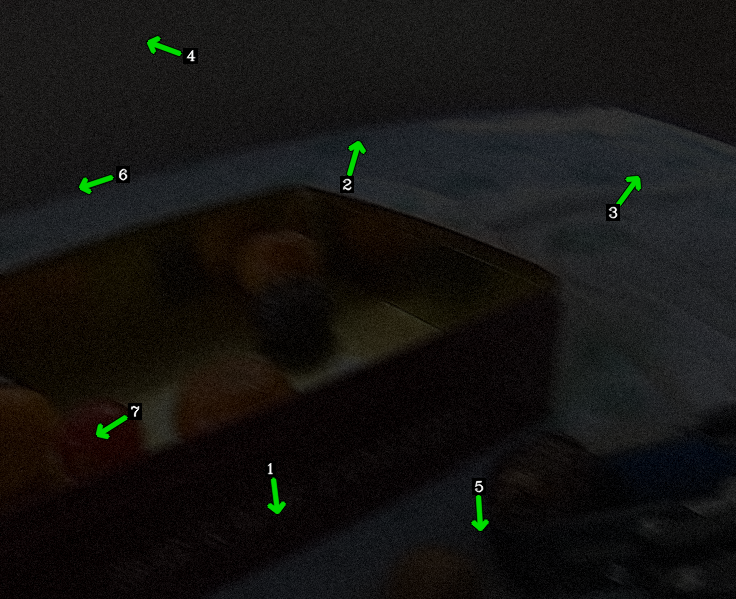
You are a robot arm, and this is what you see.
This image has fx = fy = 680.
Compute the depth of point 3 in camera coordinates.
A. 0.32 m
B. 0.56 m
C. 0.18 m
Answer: B. 0.56 m
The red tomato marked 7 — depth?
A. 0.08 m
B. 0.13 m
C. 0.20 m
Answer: C. 0.20 m
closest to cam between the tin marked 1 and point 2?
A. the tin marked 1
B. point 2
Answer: A. the tin marked 1
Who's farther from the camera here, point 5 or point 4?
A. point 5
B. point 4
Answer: B. point 4
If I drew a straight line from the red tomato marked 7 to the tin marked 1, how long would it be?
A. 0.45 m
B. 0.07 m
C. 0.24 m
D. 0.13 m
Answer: B. 0.07 m
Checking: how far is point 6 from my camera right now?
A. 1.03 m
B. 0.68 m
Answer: B. 0.68 m
